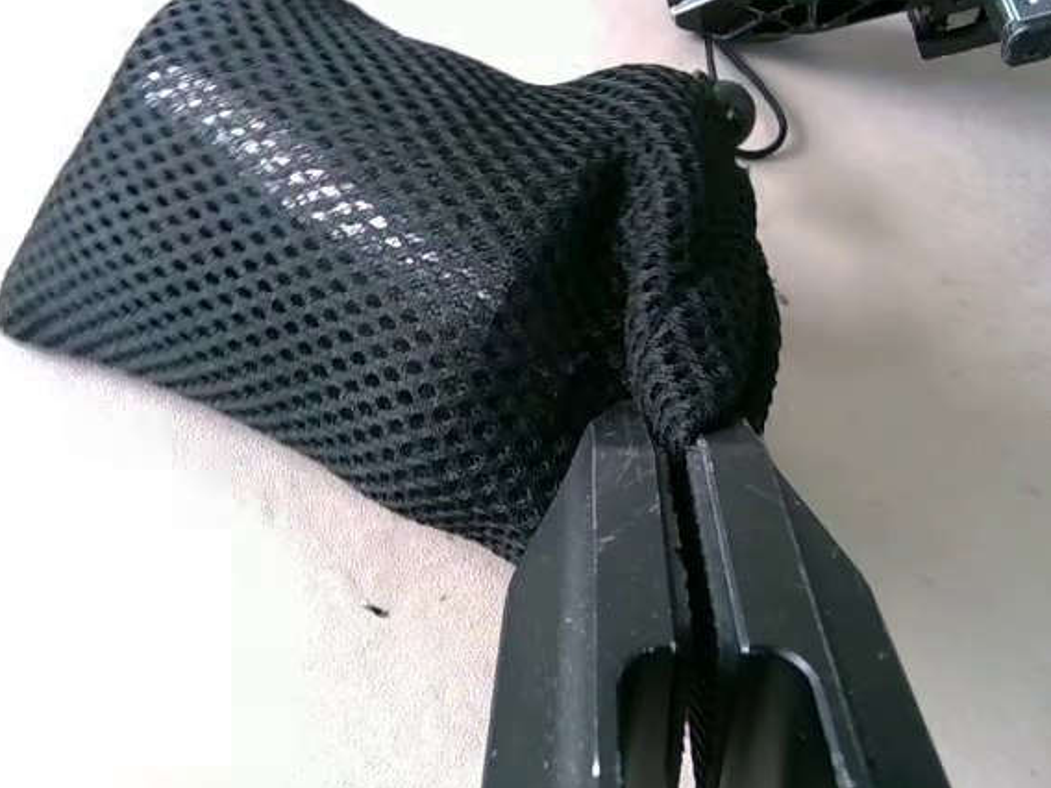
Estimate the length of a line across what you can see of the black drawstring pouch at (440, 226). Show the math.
Actual span ≈ 6.9 cm
Edges: (330, 470), (509, 76)
Span in pixels = √((509 - 330)² + (470 - 76)²) = 433 px
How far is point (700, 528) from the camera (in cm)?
6.8
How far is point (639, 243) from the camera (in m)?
0.098
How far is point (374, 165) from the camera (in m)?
0.103
